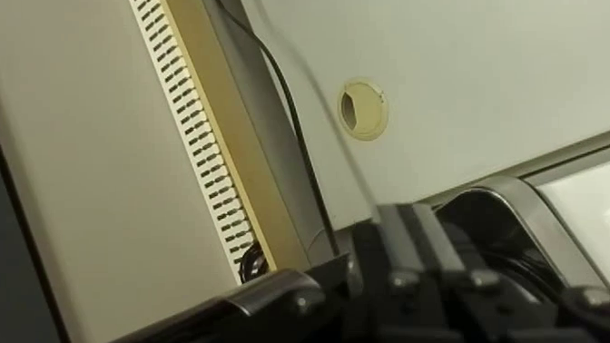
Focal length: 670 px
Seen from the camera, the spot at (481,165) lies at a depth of 0.65 meters.
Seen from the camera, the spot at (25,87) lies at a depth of 0.67 meters.
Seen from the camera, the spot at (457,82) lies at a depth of 0.65 meters.
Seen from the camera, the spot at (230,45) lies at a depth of 0.78 meters.
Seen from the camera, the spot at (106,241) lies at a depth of 0.67 meters.
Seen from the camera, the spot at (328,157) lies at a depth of 0.79 meters.
